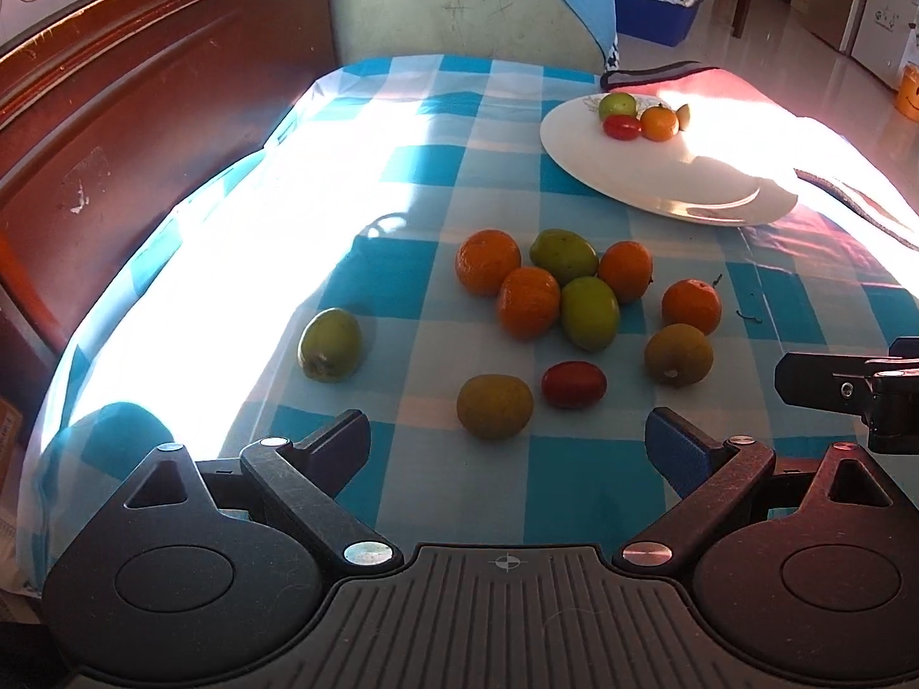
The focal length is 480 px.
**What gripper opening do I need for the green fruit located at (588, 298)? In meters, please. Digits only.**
0.027

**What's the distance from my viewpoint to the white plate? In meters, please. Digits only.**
0.324

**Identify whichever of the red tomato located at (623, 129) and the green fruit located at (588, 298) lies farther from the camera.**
red tomato

